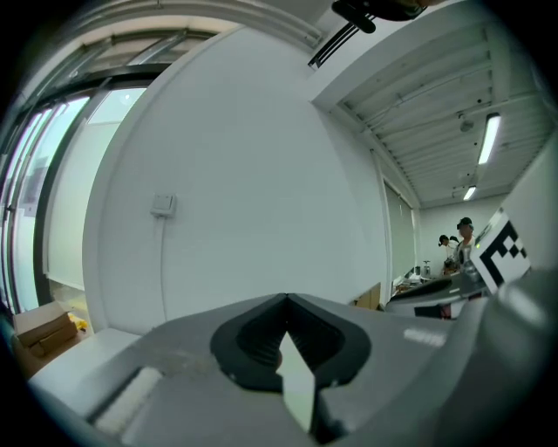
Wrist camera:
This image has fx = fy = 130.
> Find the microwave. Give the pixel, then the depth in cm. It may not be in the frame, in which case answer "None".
None
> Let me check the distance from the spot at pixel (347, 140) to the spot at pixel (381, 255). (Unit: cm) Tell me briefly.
123.9 cm or so.
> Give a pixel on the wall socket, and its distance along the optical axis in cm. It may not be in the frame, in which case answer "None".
(163, 204), 38.3 cm
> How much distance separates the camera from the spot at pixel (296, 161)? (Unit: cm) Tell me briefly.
72.8 cm.
